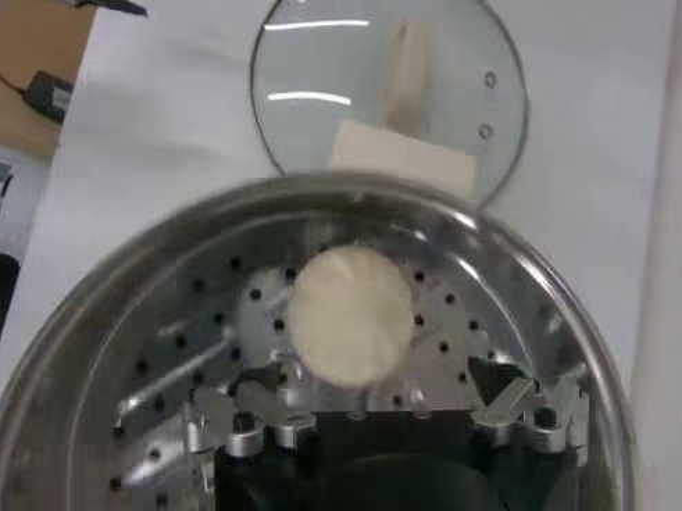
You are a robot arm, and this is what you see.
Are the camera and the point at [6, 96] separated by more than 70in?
No
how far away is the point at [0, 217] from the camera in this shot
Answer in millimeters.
About 874mm
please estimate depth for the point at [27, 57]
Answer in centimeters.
About 113cm
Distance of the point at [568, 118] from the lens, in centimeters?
About 48cm
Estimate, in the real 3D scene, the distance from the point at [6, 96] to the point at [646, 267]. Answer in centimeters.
About 135cm
